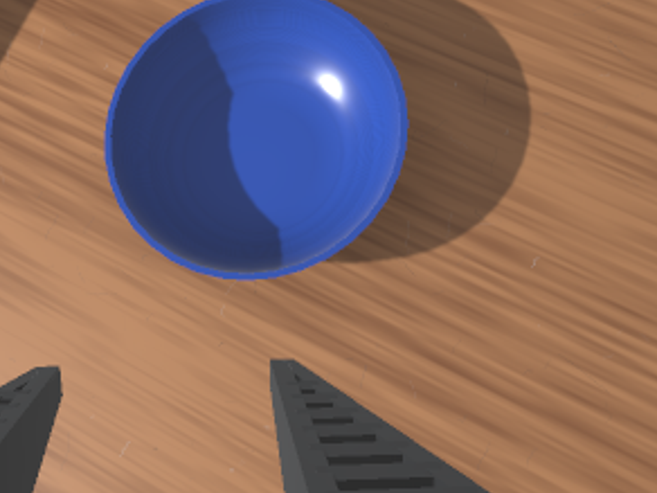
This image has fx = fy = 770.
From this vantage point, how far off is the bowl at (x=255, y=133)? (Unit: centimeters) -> The camera is 37.9 centimeters from the bowl at (x=255, y=133).
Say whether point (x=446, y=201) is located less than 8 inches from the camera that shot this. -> no
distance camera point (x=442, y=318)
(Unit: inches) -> Approximately 14.0 inches.
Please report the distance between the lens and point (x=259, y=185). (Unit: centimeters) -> I'd estimate 37.3 centimeters.
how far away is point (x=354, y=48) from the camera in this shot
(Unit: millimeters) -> It's roughly 361 millimeters from the lens.
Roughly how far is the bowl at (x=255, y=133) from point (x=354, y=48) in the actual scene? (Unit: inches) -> They're about 2.4 inches apart.
